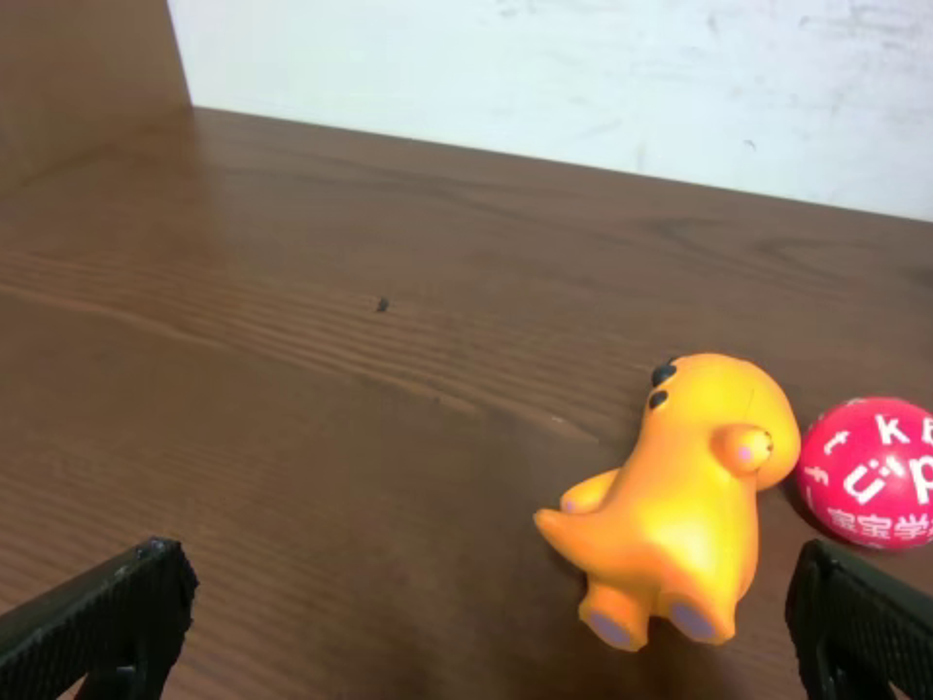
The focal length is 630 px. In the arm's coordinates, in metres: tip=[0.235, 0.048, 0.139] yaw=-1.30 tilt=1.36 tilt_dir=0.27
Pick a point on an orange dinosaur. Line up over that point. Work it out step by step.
Orange dinosaur: pixel (654, 527)
Going straight down, the gripper lands: below the picture
Error right in the picture ≈ 0.062 m
Error up in the picture ≈ 0.075 m
Picture right, in the arm's axes = (cos(yaw), sin(yaw)) = (cos(-1.30), sin(-1.30)) = (0.267, -0.964)
Picture up, in the arm's axes = (-sin(yaw), cos(yaw)) = (0.964, 0.267)
Move = error right × picture right + error up × picture up = 0.062 × (0.267, -0.964) + 0.075 × (0.964, 0.267) = (0.089, -0.040) m
Target = tip + move = (0.235, 0.048) + (0.089, -0.040) = (0.324, 0.008) m
Distance to move = √(0.089² + (-0.040)²) = 0.098 m
Lined up already (within 0.02 m)? 0.098 ≥ 0.02, so no
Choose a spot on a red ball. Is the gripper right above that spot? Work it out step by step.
Red ball: pixel (883, 465)
Going straight down, the gripper lands: below the picture
Error right in the picture ≈ 0.163 m
Error up in the picture ≈ 0.112 m
Picture right, in the arm's axes = (cos(yaw), sin(yaw)) = (cos(-1.30), sin(-1.30)) = (0.267, -0.964)
Picture up, in the arm's axes = (-sin(yaw), cos(yaw)) = (0.964, 0.267)
Move = error right × picture right + error up × picture up = 0.163 × (0.267, -0.964) + 0.112 × (0.964, 0.267) = (0.151, -0.127) m
Target = tip + move = (0.235, 0.048) + (0.151, -0.127) = (0.386, -0.079) m
Distance to move = √(0.151² + (-0.127)²) = 0.197 m
Lined up (within 0.02 m)? 0.197 ≥ 0.02, so no
